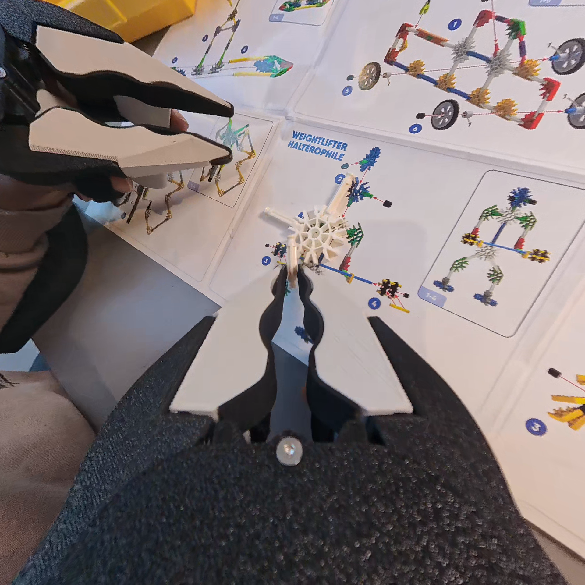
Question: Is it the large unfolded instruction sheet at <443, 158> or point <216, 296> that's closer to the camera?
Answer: large unfolded instruction sheet at <443, 158>

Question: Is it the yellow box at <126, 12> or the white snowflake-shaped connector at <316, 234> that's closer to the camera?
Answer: white snowflake-shaped connector

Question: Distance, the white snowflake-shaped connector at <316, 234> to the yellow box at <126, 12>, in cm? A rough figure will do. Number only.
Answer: 28

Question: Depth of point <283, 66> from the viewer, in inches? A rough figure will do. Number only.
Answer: 7

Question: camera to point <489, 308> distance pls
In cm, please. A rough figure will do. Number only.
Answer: 12

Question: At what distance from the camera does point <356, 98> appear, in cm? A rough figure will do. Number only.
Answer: 16

